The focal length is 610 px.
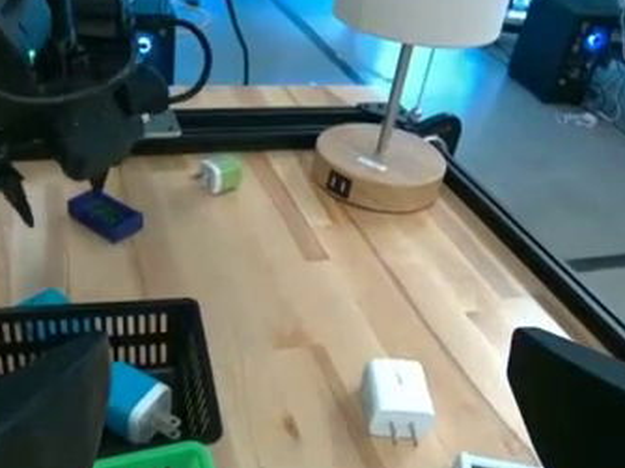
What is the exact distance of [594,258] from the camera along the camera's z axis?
223.8cm

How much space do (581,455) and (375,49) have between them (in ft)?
12.603

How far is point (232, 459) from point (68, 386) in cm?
29.7

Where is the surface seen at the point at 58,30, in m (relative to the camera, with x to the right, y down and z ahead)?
(-0.159, -0.127, 0.374)

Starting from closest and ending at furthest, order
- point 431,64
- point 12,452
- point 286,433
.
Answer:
1. point 12,452
2. point 286,433
3. point 431,64

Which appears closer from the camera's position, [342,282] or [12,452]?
[12,452]

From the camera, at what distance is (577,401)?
91mm

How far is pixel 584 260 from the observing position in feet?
7.274

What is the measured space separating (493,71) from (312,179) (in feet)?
11.382

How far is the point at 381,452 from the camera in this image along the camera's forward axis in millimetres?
381

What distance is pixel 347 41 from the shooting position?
3.809m

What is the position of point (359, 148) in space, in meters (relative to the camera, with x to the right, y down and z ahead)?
(0.048, -0.091, 0.659)

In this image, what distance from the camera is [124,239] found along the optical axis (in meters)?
0.519

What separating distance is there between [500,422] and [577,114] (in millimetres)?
3348

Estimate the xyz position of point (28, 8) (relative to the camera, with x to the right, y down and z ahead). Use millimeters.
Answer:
(-156, -124, 329)

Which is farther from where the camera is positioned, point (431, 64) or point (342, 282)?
point (431, 64)

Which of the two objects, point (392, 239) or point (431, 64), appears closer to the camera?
point (392, 239)

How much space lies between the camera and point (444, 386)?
43.8 centimetres

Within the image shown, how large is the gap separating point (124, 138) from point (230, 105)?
14.44 inches

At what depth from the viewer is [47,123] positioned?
0.377m

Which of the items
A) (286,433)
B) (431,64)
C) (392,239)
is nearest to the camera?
(286,433)

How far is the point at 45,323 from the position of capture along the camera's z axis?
363mm

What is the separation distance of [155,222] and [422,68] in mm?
3223
